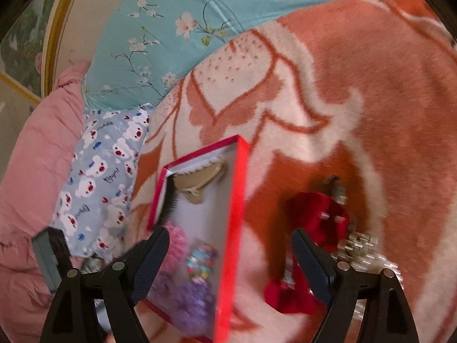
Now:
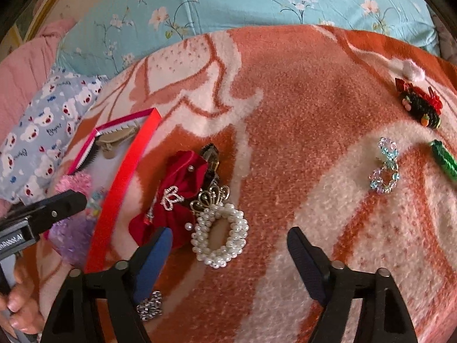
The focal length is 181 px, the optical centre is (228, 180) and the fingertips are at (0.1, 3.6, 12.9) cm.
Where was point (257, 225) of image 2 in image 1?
[407, 274]
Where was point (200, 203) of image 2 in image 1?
[345, 256]
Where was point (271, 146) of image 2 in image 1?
[400, 170]
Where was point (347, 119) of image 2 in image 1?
[455, 123]
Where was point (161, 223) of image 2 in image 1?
[306, 288]
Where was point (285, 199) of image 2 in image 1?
[426, 239]
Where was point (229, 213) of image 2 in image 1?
[383, 266]
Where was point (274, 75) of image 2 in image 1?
[360, 67]
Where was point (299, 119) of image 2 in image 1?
[415, 129]
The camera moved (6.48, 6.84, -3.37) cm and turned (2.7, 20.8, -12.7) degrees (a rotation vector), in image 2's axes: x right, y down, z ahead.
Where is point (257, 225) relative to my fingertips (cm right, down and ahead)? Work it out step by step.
In image 1: (407, 274)
Lens distortion: too large to triangulate
Depth ≈ 14.9 cm
Right of the camera ≈ 2.5 cm
Down from the camera ≈ 3.9 cm
From the fingertips = (right, down, depth) - fingertips = (2.5, 3.9, 14.9) - (0.1, 3.6, 12.9) = (2.4, 0.3, 2.0) cm
Between the fingers? no
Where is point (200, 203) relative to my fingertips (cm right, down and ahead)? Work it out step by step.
In image 1: (345, 256)
Lens distortion: too large to triangulate
Depth ≈ 18.5 cm
Right of the camera = (x - centre x) · depth / focal length = (200 - 228) · 18.5 / 181 = -2.9 cm
Down from the camera = (y - centre y) · depth / focal length = (203 - 180) · 18.5 / 181 = 2.4 cm
From the fingertips = (right, down, depth) - fingertips = (-2.9, 2.4, 18.5) - (0.1, 3.6, 12.9) = (-3.0, -1.2, 5.6) cm
Between the fingers? no
